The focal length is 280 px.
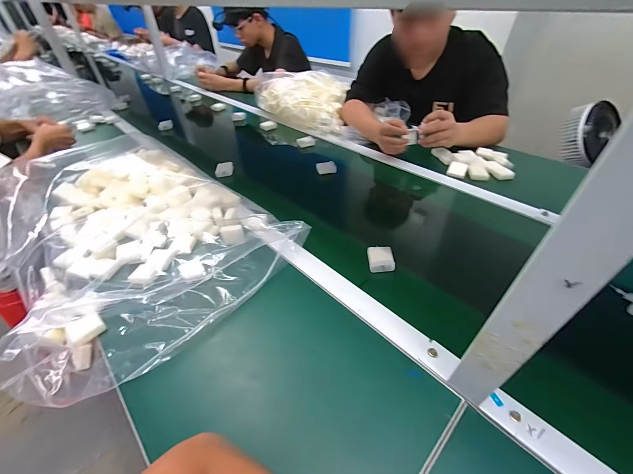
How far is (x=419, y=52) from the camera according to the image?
0.856 meters

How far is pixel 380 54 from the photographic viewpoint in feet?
3.295

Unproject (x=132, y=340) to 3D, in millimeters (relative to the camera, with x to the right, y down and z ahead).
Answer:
(-274, 154, 421)

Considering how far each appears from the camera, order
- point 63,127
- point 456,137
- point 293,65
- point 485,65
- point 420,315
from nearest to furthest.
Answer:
point 420,315 → point 456,137 → point 485,65 → point 63,127 → point 293,65

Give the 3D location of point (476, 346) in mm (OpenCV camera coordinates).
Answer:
(165, 113, 292)

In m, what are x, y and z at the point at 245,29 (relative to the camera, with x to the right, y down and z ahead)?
(-0.392, -1.141, 1.559)

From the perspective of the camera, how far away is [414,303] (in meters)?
0.518

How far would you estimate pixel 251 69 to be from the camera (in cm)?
192.2

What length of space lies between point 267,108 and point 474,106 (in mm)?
779

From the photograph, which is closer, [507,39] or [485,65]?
[485,65]

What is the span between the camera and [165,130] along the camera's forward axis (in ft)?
3.923

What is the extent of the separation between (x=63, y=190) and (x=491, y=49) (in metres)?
1.317

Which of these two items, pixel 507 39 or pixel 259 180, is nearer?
pixel 507 39

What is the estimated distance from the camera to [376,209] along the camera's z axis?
127.2 cm

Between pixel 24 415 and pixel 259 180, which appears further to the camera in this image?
pixel 259 180

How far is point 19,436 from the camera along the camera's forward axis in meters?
1.193

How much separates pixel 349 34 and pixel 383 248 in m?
2.219

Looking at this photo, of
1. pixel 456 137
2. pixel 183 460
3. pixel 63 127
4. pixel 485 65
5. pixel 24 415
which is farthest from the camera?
pixel 24 415

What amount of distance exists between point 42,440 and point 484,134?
6.407 feet

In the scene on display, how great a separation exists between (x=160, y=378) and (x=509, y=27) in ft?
5.164

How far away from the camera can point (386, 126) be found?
797mm

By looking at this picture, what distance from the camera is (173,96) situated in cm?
206.8

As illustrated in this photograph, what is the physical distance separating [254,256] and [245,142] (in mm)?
1639
